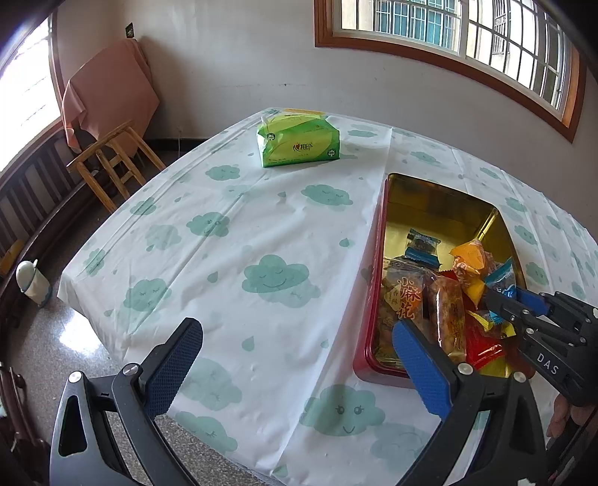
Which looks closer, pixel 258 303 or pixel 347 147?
pixel 258 303

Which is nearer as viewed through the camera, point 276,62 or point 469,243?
point 469,243

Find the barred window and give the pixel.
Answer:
[448, 33]

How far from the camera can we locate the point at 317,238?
263 mm

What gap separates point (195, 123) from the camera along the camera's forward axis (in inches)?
60.82

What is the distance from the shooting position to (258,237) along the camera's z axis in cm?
26.7

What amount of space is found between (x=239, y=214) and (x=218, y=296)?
0.395ft

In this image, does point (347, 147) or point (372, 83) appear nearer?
point (347, 147)

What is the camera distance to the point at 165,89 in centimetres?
135.9

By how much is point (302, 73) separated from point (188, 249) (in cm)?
126.4

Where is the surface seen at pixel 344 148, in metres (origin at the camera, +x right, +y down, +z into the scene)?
(0.092, -0.207, 0.411)

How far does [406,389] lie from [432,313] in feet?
0.227

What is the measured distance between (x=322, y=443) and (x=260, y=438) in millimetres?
48

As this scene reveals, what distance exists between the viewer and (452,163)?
1.302ft

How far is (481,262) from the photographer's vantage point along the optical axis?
0.526 feet

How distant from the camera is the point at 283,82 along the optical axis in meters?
1.082

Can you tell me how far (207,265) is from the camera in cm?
24.3

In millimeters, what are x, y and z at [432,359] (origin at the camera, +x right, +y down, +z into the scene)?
(52, 40, 71)
